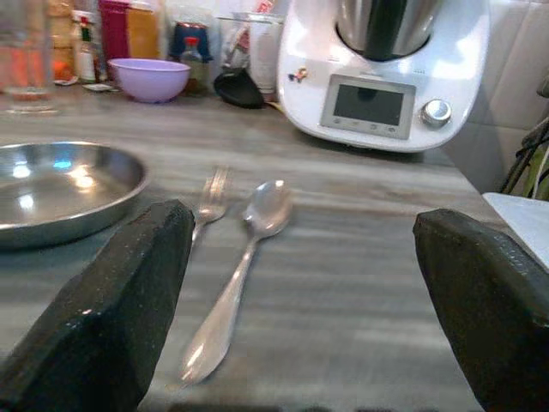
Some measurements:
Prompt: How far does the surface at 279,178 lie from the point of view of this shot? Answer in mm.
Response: 384 mm

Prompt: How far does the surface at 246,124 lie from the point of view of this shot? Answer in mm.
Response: 574 mm

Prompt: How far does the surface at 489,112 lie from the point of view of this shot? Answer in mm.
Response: 736 mm

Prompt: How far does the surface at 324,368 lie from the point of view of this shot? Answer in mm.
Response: 176 mm

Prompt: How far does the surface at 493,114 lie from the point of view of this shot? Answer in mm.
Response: 737 mm

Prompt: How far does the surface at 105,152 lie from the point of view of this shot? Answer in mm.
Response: 318 mm

